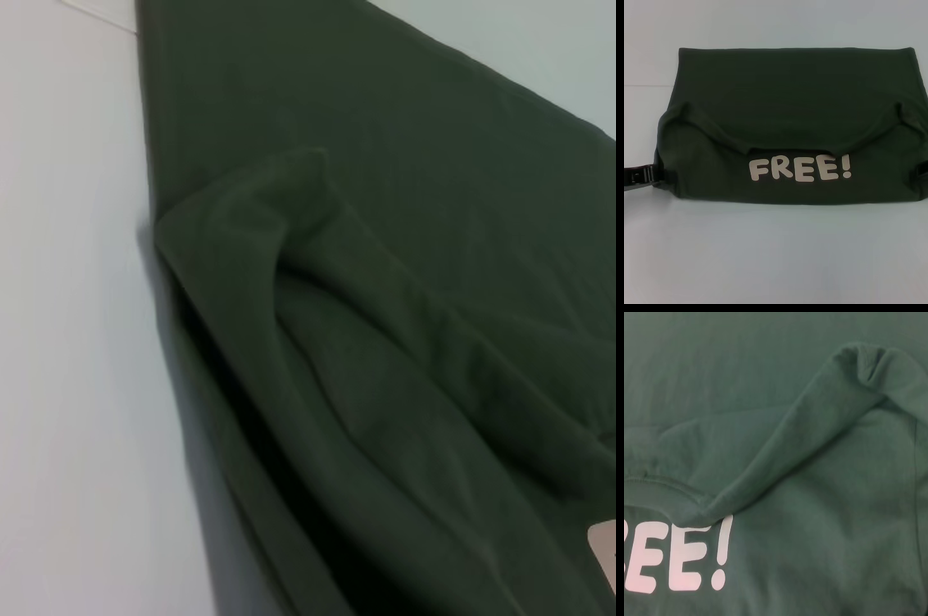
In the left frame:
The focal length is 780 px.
The estimated depth of the shirt at column 325, row 387 from the camera is 261 millimeters.
In the real scene, the shirt at column 325, row 387 and the point at column 115, row 151 are separated by 109 millimeters, point to point.
From the viewpoint of this photo, the point at column 346, row 480 is 240 millimeters away.
Looking through the camera, the point at column 115, row 151 is about 275 millimeters away.
The camera is separated from the point at column 426, row 592 by 233 millimeters.
The distance from the camera to the point at column 478, row 425 is 303 millimeters.
Of the point at column 54, row 245 and the point at column 555, row 445, the camera is farther from the point at column 555, row 445.
